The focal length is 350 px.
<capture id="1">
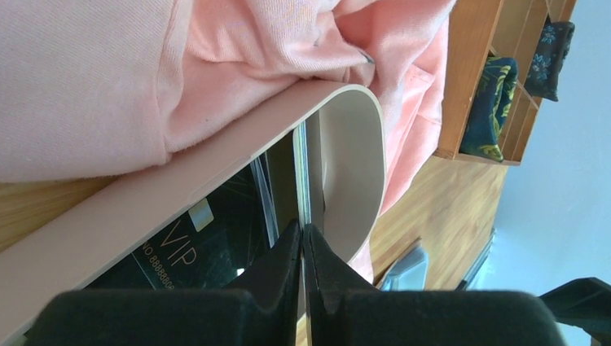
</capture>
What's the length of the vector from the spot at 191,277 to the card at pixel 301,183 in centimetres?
6.6
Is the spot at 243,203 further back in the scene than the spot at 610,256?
no
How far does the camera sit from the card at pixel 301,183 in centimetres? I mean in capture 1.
17.0
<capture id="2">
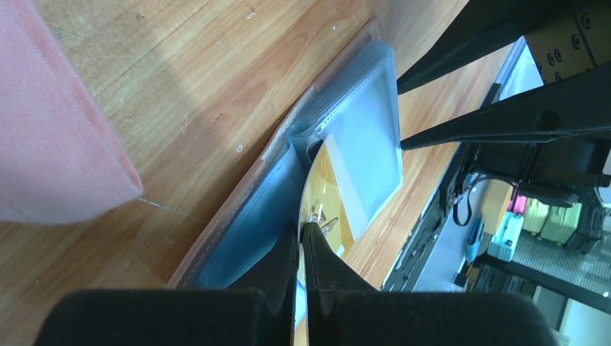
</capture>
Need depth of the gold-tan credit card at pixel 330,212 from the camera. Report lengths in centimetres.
16.9
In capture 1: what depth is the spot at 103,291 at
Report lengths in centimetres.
3.3
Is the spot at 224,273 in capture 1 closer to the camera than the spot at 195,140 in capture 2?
no
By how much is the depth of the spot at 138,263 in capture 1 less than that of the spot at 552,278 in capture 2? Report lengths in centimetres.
348.9
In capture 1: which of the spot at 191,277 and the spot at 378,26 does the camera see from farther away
spot at 378,26
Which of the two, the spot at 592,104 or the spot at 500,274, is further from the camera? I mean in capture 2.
spot at 500,274
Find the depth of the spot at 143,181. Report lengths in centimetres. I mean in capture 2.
10.1
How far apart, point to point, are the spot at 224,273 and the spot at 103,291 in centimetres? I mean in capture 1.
11.8
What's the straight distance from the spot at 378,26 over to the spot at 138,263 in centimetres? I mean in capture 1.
13.6
